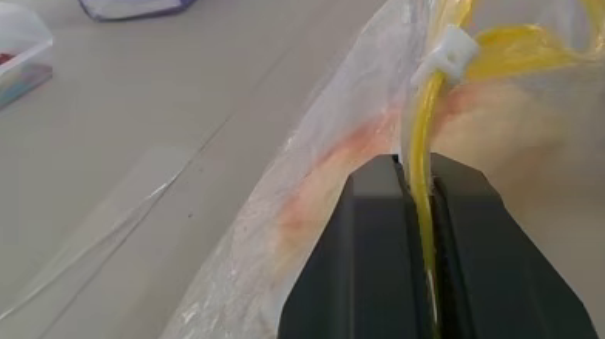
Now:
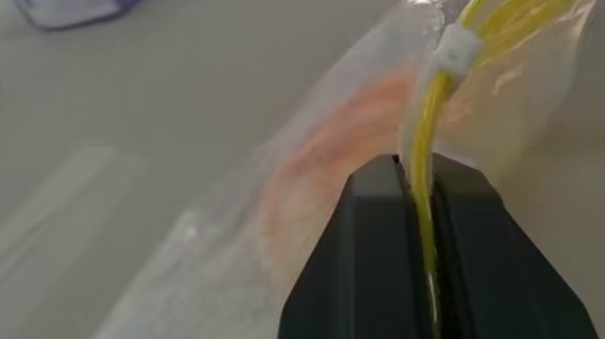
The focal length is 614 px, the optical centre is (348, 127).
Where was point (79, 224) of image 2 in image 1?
[160, 232]
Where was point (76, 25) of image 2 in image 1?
[133, 17]
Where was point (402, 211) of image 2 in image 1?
on the gripper
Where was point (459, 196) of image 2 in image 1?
on the gripper
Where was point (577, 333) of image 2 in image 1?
on the gripper
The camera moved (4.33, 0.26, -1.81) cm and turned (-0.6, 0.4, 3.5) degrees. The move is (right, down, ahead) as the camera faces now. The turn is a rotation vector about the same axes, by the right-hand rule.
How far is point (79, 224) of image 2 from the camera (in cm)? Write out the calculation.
In image 1: (160, 232)
Lens distortion: small
With the camera's turn undone = (160, 232) rotated by (0.6, -0.4, -3.5) degrees = (162, 237)
Parallax in x = 162 - 79 = 83 px
Pixels from centre = 162 - 348 = -186 px
Depth = (focal length * move right - pixels from centre * move ahead) / parallax = (614 * 4.33 - (-186) * (-1.81)) / 83 = (2658.62 - 336.66) / 83 = 2321.96 / 83 = 28.0 cm
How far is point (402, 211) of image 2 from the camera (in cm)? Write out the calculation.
In image 1: it moves with the camera, so can't triangulate
Depth ~ 7.7 cm
